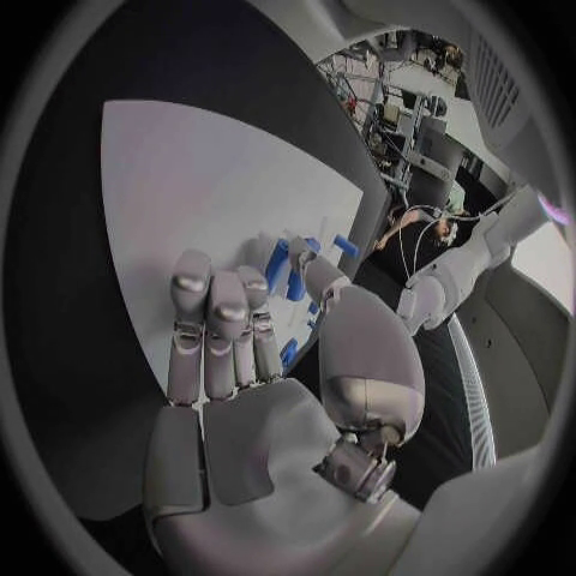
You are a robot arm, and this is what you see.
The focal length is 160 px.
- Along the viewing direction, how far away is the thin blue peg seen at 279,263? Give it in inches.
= 6.1
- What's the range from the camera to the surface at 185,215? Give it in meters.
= 0.085
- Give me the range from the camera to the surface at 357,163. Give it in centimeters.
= 22.6
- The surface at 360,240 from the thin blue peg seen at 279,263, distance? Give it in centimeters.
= 42.0
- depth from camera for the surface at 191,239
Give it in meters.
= 0.095
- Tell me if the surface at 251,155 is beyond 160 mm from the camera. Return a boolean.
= False
